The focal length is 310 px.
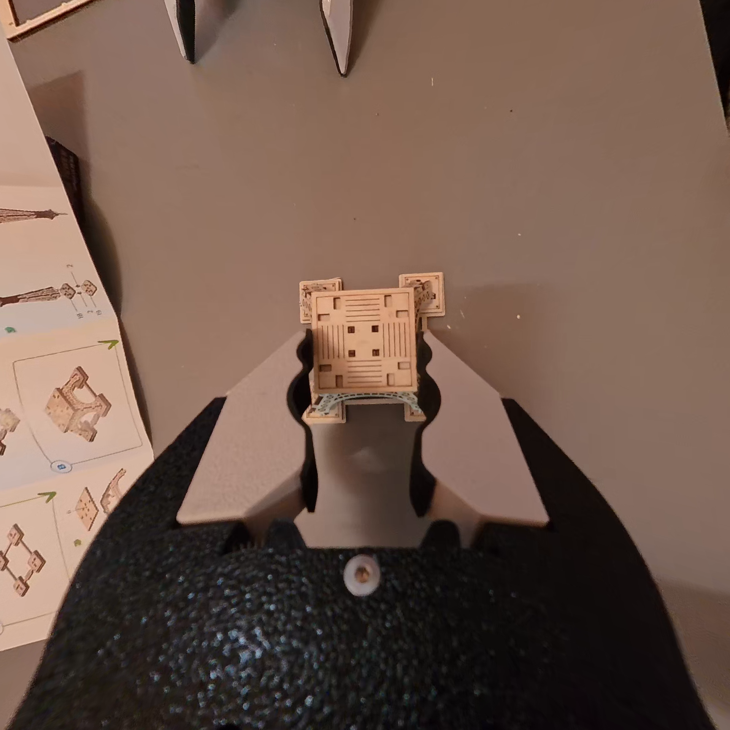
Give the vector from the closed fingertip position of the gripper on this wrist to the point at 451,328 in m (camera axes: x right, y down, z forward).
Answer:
(0.050, -0.006, 0.024)

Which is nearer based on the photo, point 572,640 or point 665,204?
point 572,640

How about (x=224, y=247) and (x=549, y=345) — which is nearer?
(x=549, y=345)

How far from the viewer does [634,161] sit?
6.75 inches

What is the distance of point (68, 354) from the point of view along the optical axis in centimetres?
18.1

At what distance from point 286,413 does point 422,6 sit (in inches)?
10.27

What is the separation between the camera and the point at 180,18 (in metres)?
0.180

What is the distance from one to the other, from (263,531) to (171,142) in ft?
0.807

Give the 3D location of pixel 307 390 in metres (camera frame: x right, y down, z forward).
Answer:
(-0.020, 0.009, 0.107)

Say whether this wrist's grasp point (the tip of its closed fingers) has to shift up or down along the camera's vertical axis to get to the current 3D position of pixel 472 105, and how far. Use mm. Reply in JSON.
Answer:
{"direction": "up", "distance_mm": 140}

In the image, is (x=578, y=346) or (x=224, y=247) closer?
(x=578, y=346)

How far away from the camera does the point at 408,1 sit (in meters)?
0.189

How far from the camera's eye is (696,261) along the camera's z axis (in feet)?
0.543

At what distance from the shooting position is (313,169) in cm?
18.9

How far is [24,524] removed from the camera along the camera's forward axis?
17.8cm

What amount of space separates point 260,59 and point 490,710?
29.8 cm

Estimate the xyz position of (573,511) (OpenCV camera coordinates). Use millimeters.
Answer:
(43, 31, 64)

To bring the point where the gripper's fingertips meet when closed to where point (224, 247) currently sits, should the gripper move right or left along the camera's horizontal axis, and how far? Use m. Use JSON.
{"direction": "left", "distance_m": 0.088}

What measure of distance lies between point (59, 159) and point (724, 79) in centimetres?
41.5

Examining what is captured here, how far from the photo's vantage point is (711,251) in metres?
0.165

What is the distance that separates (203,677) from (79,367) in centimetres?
20.8

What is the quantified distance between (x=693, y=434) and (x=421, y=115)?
0.234 m

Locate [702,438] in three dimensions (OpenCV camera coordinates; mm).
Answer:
(177, 39, 160)

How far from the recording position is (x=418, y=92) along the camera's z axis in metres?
0.185

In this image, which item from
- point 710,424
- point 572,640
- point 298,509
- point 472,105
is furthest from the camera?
point 472,105

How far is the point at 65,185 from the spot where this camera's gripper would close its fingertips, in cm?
21.5

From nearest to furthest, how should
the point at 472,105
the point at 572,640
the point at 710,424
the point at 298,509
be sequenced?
the point at 572,640 → the point at 298,509 → the point at 710,424 → the point at 472,105
